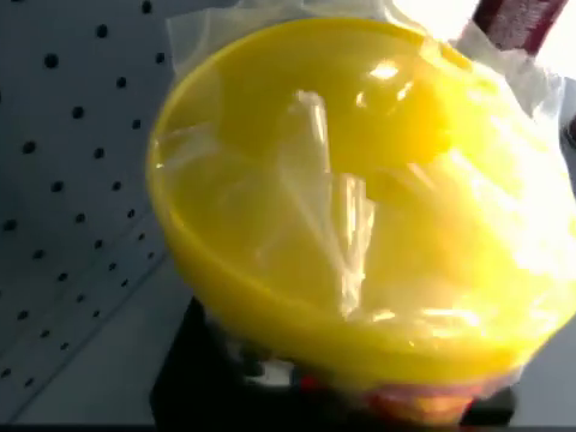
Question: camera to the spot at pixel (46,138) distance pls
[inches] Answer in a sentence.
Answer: Seen from the camera, the spot at pixel (46,138) lies at a depth of 6.3 inches.

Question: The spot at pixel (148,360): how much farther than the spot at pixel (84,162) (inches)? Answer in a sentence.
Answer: The spot at pixel (148,360) sits deeper in the scene than the spot at pixel (84,162), by 2.3 inches.

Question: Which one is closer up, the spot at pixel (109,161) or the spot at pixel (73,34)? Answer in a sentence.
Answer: From the camera's viewpoint, the closer of the spot at pixel (109,161) and the spot at pixel (73,34) is the spot at pixel (73,34).

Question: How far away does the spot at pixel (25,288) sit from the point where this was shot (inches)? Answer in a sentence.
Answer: From the viewpoint of this photo, the spot at pixel (25,288) is 7.4 inches away.

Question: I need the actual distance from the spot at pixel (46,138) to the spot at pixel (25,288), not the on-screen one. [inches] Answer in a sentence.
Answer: The straight-line distance between the spot at pixel (46,138) and the spot at pixel (25,288) is 3.1 inches.

